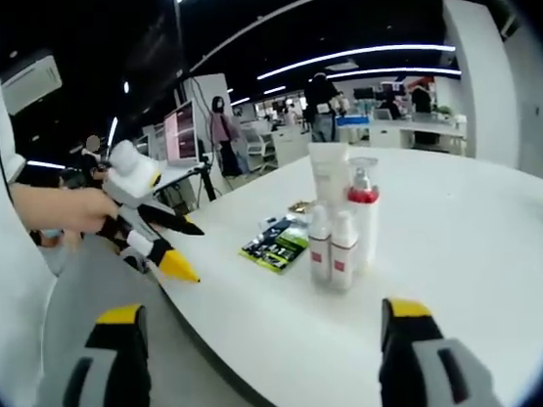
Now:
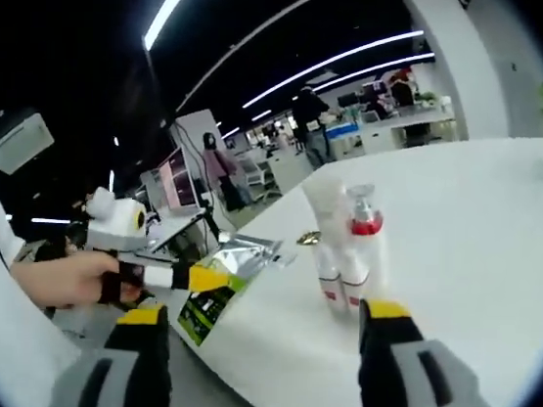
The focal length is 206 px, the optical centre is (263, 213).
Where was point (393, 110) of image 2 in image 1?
[407, 113]
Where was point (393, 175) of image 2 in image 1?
[394, 169]
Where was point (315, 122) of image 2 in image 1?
[326, 106]
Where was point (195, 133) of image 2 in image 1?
[206, 93]
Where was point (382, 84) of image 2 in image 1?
[401, 86]
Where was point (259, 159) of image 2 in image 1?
[264, 132]
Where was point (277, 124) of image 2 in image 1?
[288, 102]
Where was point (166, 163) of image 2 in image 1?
[173, 115]
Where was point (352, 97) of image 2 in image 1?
[369, 92]
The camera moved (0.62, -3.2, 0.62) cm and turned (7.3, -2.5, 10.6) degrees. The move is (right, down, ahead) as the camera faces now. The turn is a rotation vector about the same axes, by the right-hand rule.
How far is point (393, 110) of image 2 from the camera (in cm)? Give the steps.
Match in image 1: (407, 113)
Lens distortion: too large to triangulate
Depth ≈ 300.8 cm
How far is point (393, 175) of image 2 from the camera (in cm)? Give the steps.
Match in image 1: (394, 169)
Lens distortion: too large to triangulate
Depth ≈ 62.5 cm
